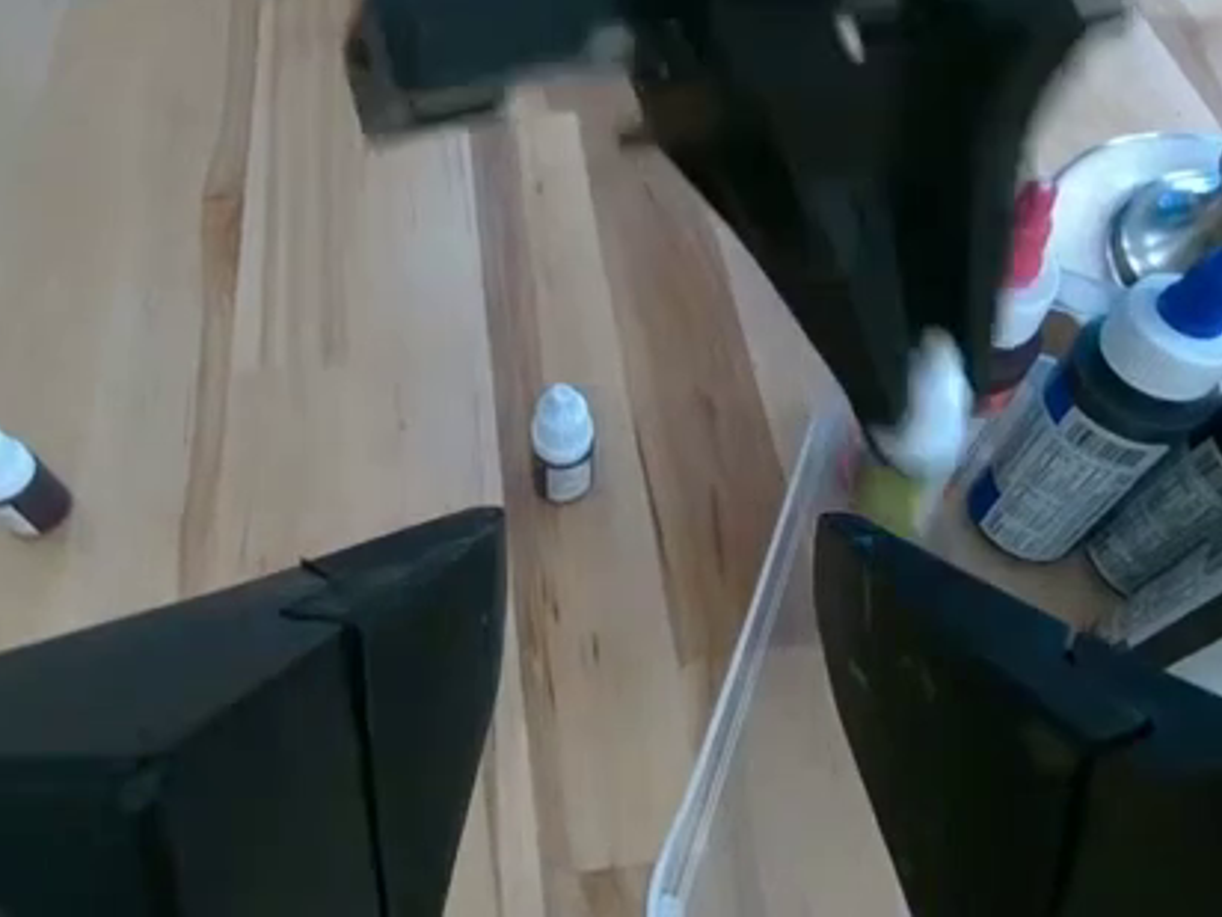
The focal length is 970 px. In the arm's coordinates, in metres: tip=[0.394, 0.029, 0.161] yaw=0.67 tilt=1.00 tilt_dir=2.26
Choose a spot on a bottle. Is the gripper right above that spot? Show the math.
Bottle: at (915, 428)
Going straight down, the gripper lands at: (647, 844)
Gap right in the image ≈ 0.051 m
Gap up in the image ≈ 0.053 m
Image right, in the arm's axes = (cos(yaw), sin(yaw)) = (cos(0.67), sin(0.67)) = (0.784, 0.621)
Image up, in the arm's axes = (-sin(yaw), cos(yaw)) = (-0.621, 0.784)
Move = gap right × image right + gap up × image up = 0.051 × (0.784, 0.621) + 0.053 × (-0.621, 0.784) = (0.007, 0.073) m
Goal = tip + move = (0.394, 0.029) + (0.007, 0.073) = (0.401, 0.102) m
Distance to move = √(0.007² + 0.073²) = 0.073 m
Lined up (within 0.02 m)? 0.073 ≥ 0.02, so no
